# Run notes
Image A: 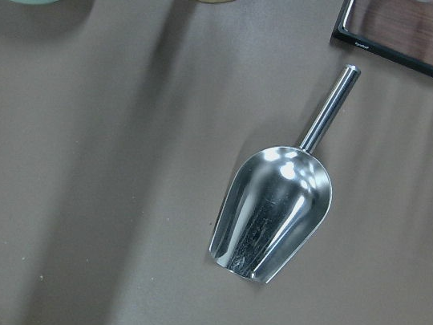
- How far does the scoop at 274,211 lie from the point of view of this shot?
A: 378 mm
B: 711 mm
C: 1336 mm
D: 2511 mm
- A
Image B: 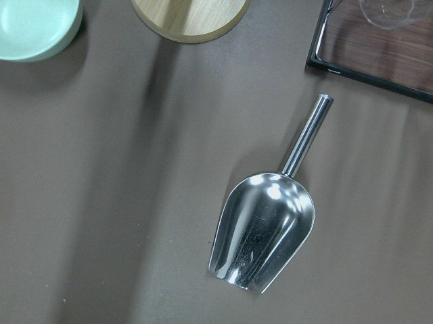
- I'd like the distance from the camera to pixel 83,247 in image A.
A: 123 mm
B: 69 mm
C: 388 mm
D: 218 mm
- C
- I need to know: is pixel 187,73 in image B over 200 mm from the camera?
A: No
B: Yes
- B
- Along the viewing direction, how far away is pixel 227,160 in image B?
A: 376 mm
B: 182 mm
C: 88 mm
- A
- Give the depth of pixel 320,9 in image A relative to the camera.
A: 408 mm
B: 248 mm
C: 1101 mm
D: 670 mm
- A
